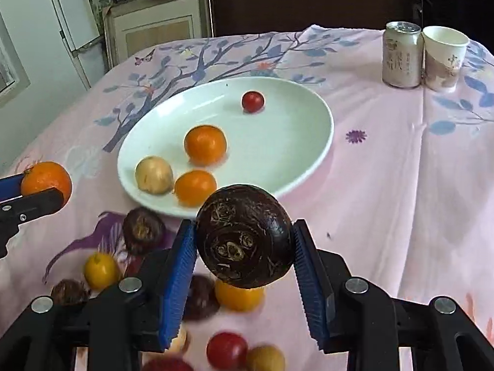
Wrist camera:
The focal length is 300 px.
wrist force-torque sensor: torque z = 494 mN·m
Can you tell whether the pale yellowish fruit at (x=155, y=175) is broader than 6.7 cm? No.
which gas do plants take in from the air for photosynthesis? carbon dioxide
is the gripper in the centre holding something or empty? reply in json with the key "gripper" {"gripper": "holding something"}
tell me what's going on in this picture robot grippers are handling fruit-like items over a table with a floral cloth, with more of them scattered around and a few in a white dish.
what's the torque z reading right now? 494 mN·m
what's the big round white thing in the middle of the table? a plate or shallow bowl
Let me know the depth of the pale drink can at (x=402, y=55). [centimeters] Roughly 37.7 cm.
